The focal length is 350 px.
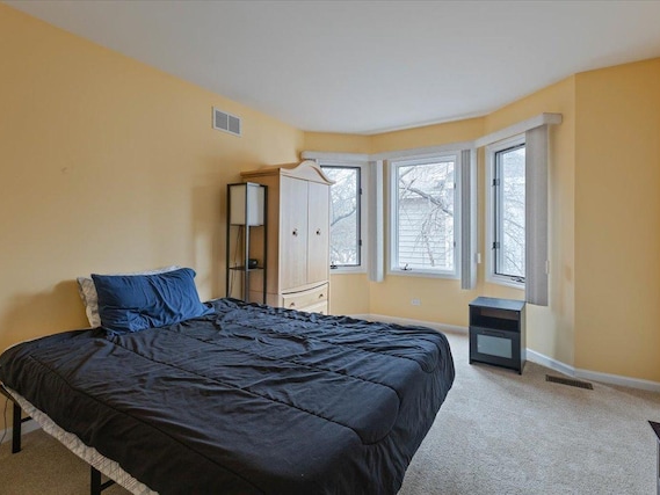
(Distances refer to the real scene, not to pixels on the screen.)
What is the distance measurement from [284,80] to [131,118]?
52.1 inches

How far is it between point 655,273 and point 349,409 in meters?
2.96

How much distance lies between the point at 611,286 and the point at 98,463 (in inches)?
144

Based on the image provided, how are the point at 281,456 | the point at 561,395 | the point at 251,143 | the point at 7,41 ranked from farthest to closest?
1. the point at 251,143
2. the point at 561,395
3. the point at 7,41
4. the point at 281,456

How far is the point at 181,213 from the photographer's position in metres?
3.12

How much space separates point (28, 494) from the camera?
168cm

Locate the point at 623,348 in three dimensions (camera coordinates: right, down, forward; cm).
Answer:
(243, 83, 288)

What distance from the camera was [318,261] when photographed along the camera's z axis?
400 cm

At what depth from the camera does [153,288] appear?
2474 mm

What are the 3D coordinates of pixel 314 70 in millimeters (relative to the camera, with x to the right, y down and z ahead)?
(-130, -1511, 2956)

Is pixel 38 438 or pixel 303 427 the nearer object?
pixel 303 427

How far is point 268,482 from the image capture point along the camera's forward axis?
899mm

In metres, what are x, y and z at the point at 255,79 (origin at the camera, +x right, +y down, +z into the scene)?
(-0.67, -1.51, 3.12)

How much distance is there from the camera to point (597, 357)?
117 inches

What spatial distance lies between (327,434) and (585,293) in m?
2.93

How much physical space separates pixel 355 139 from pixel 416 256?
1826 mm

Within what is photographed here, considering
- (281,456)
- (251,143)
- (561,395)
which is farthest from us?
(251,143)

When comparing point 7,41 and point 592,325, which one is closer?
point 7,41

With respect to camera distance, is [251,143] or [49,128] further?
[251,143]

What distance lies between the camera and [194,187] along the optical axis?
127 inches

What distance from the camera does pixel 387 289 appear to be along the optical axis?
4.85 meters

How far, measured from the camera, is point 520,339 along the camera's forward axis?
313 cm

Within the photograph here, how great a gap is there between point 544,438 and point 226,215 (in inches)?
123
